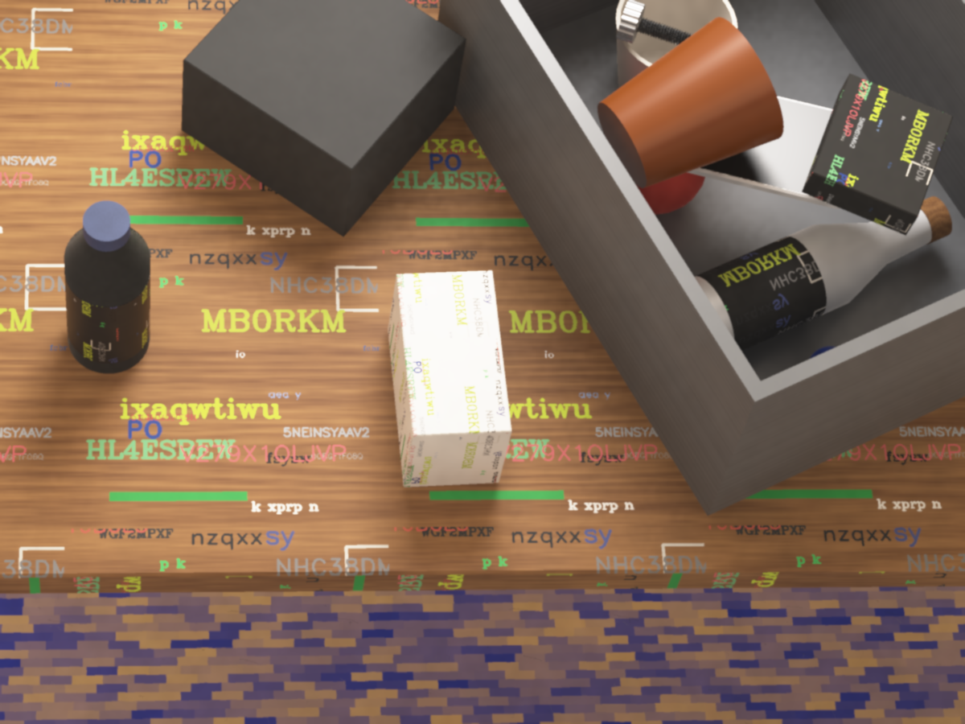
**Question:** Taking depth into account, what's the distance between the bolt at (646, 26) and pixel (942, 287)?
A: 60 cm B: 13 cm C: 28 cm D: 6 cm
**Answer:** C

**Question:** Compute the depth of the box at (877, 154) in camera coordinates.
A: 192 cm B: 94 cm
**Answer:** A

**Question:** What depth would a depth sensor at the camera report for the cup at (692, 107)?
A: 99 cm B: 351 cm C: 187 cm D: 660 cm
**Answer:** C

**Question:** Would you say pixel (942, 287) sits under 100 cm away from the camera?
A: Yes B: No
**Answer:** B

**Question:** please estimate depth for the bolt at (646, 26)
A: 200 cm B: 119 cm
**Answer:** A

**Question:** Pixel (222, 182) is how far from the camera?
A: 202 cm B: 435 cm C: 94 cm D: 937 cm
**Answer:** A

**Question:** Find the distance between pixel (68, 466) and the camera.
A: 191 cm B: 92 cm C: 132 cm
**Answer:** A

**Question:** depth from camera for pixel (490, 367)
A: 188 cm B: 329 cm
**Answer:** A

